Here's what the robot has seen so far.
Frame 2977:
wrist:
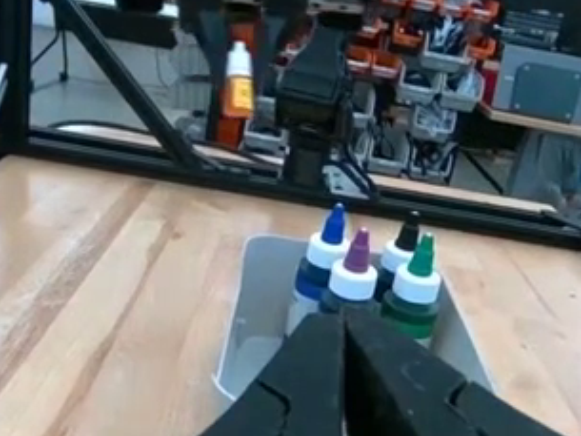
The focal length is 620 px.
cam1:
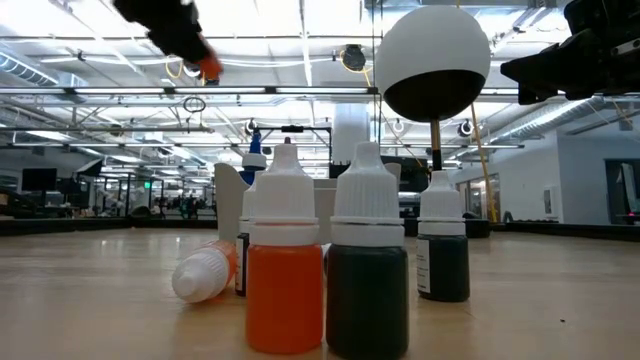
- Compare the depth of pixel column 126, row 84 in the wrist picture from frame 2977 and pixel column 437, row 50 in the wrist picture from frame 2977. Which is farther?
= pixel column 437, row 50 in the wrist picture from frame 2977
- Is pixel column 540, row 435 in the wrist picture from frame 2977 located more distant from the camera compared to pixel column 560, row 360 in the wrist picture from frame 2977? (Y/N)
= N
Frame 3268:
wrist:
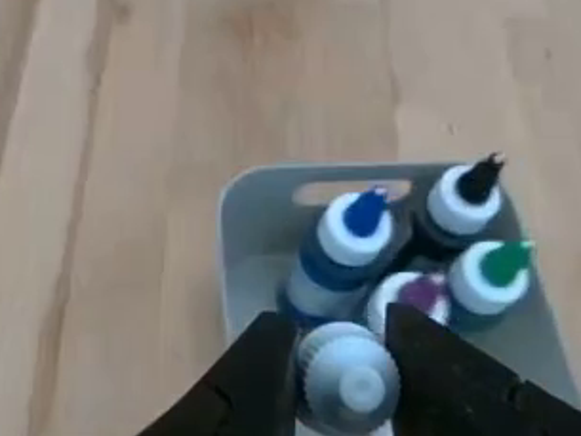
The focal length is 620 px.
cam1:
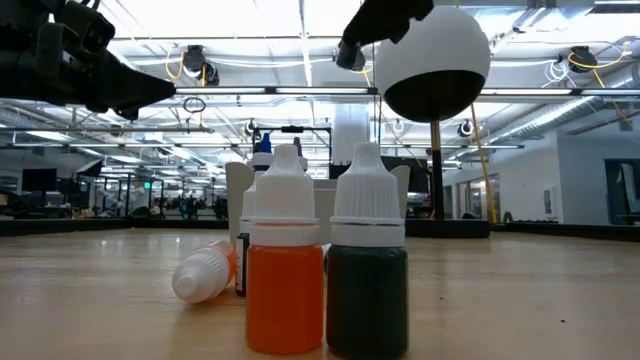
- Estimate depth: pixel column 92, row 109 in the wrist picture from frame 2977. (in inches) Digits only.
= 140
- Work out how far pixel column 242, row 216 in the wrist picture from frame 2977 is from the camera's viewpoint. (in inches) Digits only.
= 27
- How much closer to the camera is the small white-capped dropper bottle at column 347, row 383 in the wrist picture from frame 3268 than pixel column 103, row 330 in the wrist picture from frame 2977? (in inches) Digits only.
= 14
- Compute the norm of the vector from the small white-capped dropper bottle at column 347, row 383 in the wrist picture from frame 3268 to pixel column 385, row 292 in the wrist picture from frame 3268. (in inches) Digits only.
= 6
